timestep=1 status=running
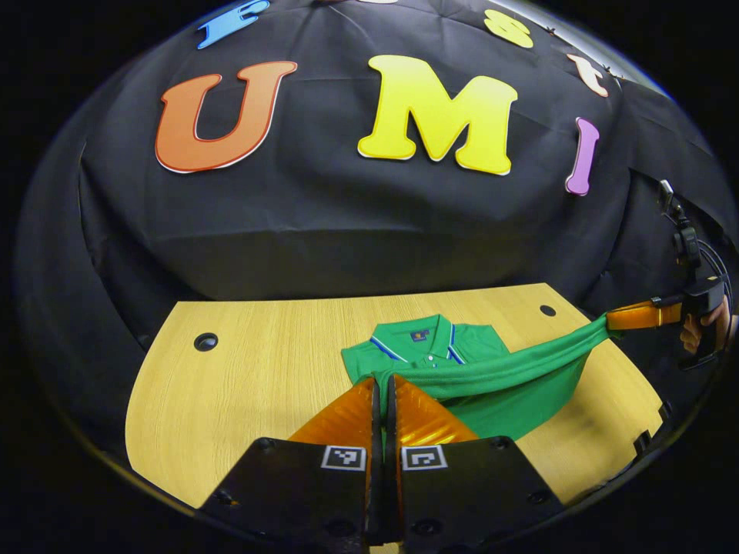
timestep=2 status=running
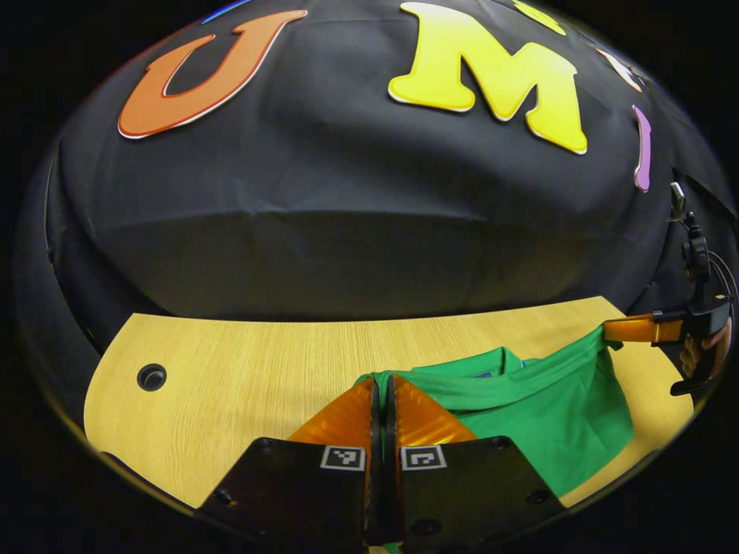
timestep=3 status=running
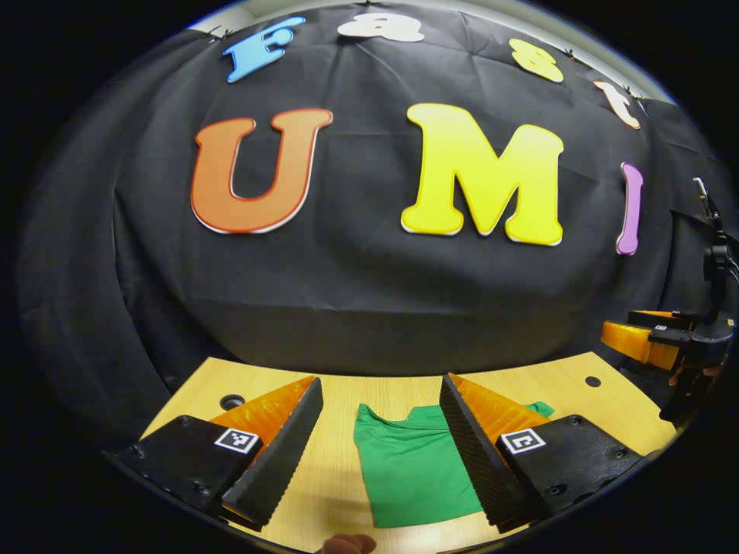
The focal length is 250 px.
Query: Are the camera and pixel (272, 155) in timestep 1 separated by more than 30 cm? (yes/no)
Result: yes
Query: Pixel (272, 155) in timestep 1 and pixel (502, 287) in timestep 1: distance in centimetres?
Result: around 67.8 cm
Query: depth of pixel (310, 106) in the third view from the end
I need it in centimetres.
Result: around 33.6 cm
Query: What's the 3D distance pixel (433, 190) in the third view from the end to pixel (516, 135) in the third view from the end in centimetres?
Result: around 27.0 cm
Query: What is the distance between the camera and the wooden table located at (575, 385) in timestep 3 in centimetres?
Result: around 38.4 cm
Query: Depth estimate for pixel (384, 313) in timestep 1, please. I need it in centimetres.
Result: around 51.2 cm
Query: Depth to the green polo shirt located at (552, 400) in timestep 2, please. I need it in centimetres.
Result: around 19.8 cm
